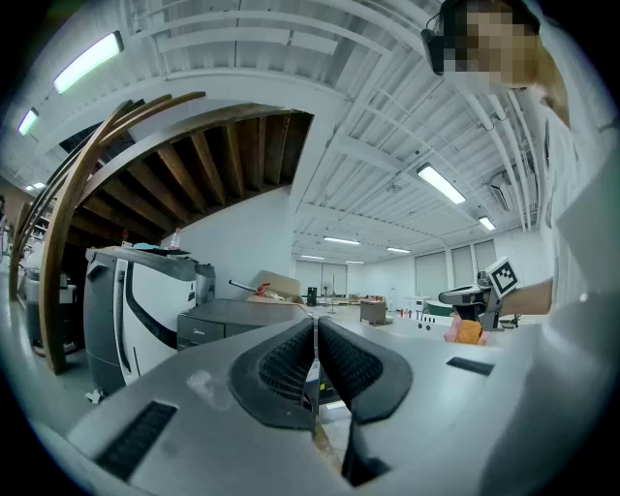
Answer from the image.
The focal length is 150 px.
[request] I need to know which is nearer the camera, point (378, 199) or the dark machine @ (228, 321). Tell me briefly.
[reply] The dark machine @ (228, 321) is closest.
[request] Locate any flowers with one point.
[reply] I don't see any flowers in this image.
